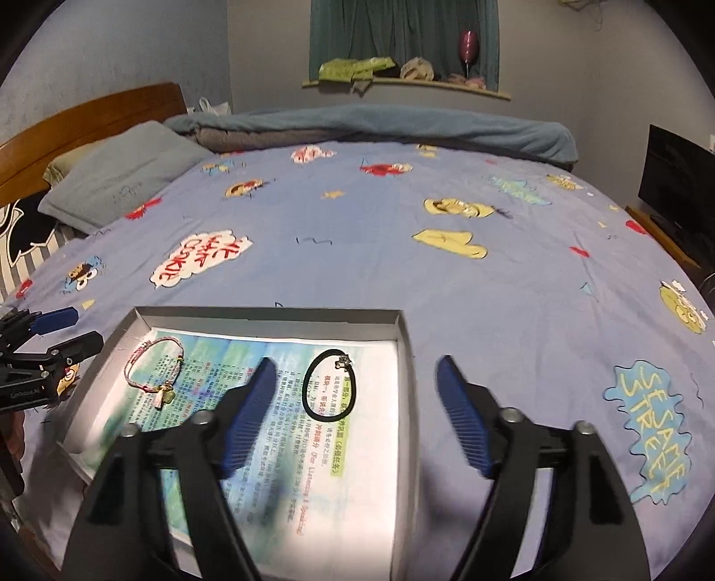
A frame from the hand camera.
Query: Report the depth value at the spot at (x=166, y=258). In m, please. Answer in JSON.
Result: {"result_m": 0.37}
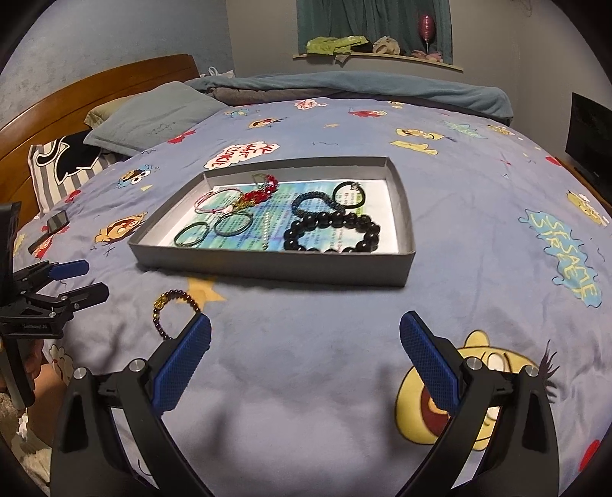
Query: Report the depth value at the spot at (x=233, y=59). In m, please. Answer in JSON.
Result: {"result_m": 1.76}
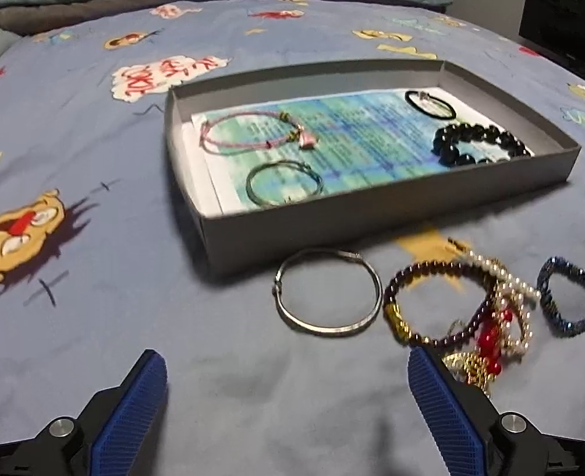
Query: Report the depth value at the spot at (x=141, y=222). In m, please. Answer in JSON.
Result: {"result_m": 0.19}
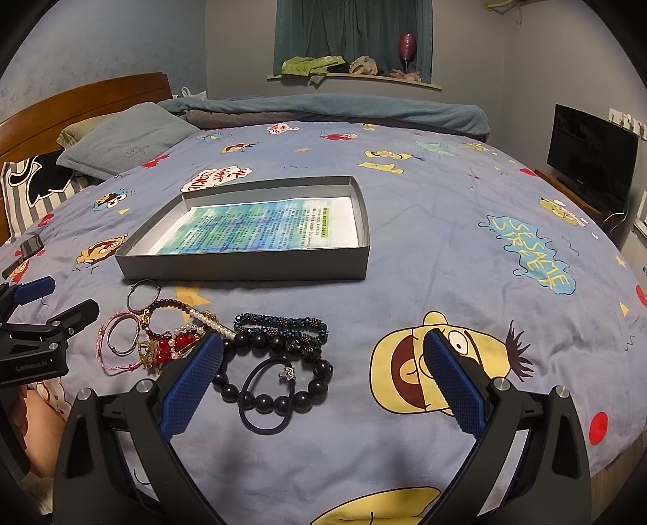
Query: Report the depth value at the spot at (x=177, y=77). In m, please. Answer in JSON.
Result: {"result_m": 1.36}
